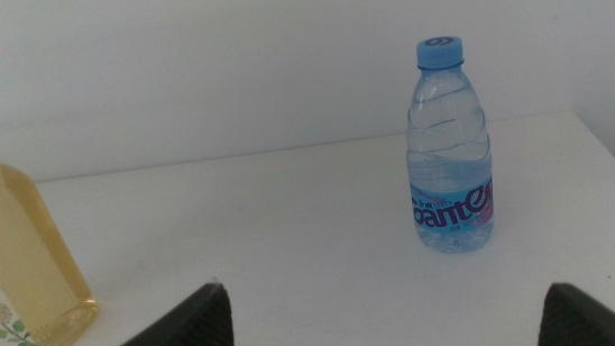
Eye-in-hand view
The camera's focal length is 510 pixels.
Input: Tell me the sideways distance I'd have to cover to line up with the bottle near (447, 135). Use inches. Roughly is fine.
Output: Right by 2 in
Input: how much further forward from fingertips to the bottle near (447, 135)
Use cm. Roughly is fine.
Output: 26 cm
